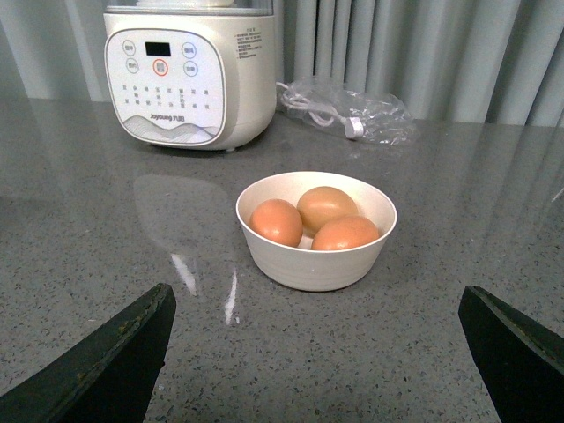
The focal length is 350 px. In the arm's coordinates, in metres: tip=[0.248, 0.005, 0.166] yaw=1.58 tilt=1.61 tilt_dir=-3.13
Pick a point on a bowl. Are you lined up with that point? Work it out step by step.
Bowl: pixel (298, 268)
Where the gripper would land if lowered vertically: below the picture
Offset right in the picture ≈ 0.000 m
Offset up in the picture ≈ 0.107 m
Picture right, in the arm's axes = (cos(yaw), sin(yaw)) = (cos(1.58), sin(1.58)) = (-0.009, 1.000)
Picture up, in the arm's axes = (-sin(yaw), cos(yaw)) = (-1.000, -0.009)
Move = offset right × picture right + offset up × picture up = 0.000 × (-0.009, 1.000) + 0.107 × (-1.000, -0.009) = (-0.107, -0.001) m
Goal = tip + move = (0.248, 0.005) + (-0.107, -0.001) = (0.141, 0.004) m
Distance to move = √((-0.107)² + (-0.001)²) = 0.107 m
Lined up (within 0.02 m)? 0.107 ≥ 0.02, so no
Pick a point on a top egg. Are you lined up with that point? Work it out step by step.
Top egg: pixel (322, 204)
Where the gripper would land if lowered vertically: below the picture
Offset right in the picture ≈ 0.022 m
Offset up in the picture ≈ 0.172 m
Picture right, in the arm's axes = (cos(yaw), sin(yaw)) = (cos(1.58), sin(1.58)) = (-0.009, 1.000)
Picture up, in the arm's axes = (-sin(yaw), cos(yaw)) = (-1.000, -0.009)
Move = offset right × picture right + offset up × picture up = 0.022 × (-0.009, 1.000) + 0.172 × (-1.000, -0.009) = (-0.172, 0.020) m
Goal = tip + move = (0.248, 0.005) + (-0.172, 0.020) = (0.076, 0.025) m
Distance to move = √((-0.172)² + 0.020²) = 0.173 m
Lined up (within 0.02 m)? 0.173 ≥ 0.02, so no
